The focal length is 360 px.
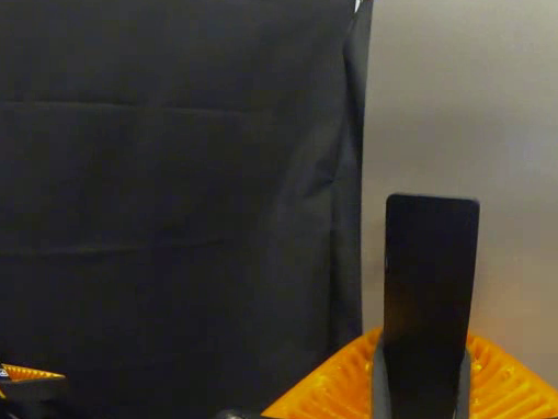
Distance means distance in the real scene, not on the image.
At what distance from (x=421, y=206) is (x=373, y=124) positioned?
0.072m

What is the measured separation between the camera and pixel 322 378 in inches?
4.29

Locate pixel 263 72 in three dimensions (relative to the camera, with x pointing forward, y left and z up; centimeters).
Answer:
(86.3, 6.4, 39.6)

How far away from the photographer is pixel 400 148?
160mm

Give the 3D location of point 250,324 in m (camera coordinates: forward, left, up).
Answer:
(0.837, 0.092, -0.318)

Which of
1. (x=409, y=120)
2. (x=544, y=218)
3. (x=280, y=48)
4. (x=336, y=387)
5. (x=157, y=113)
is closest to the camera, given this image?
(x=336, y=387)

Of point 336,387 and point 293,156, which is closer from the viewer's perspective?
point 336,387

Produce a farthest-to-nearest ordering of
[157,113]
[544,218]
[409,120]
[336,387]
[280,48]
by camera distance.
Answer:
[280,48]
[157,113]
[409,120]
[544,218]
[336,387]

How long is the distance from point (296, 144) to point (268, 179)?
0.451ft

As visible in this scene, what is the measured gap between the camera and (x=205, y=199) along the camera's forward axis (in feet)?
2.651

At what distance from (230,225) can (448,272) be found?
2.437ft

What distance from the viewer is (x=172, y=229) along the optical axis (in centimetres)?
77.7

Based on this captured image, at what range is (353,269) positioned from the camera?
2.985 feet

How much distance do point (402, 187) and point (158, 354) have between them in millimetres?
819

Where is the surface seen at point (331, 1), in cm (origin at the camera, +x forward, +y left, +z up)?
(97.9, -11.0, 78.1)

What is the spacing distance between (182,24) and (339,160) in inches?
23.53

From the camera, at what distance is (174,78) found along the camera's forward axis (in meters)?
0.740

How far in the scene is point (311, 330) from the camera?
0.904 m

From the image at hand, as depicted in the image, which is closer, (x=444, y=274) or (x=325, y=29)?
(x=444, y=274)

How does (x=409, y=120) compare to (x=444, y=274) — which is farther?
(x=409, y=120)

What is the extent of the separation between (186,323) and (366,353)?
2.440 feet

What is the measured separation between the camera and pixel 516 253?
13.2cm

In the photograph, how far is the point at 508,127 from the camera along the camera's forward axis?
130 millimetres
